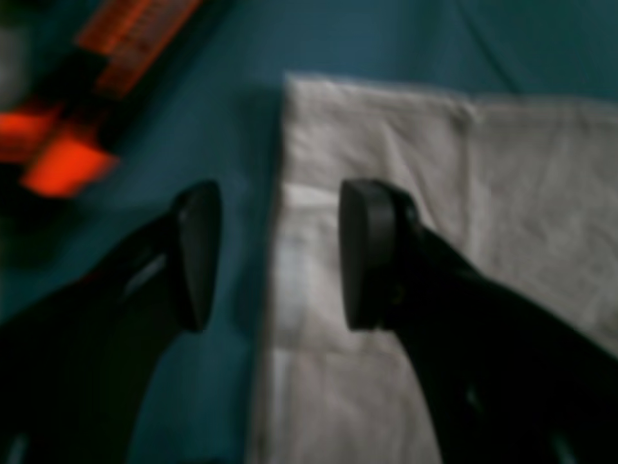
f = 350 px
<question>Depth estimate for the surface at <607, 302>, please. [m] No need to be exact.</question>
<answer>0.16m.</answer>
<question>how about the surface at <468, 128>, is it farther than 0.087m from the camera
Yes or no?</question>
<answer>Yes.</answer>
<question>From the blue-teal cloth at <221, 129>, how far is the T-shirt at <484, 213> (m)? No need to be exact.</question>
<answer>0.12m.</answer>
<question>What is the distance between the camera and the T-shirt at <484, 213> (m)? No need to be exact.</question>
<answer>0.15m.</answer>
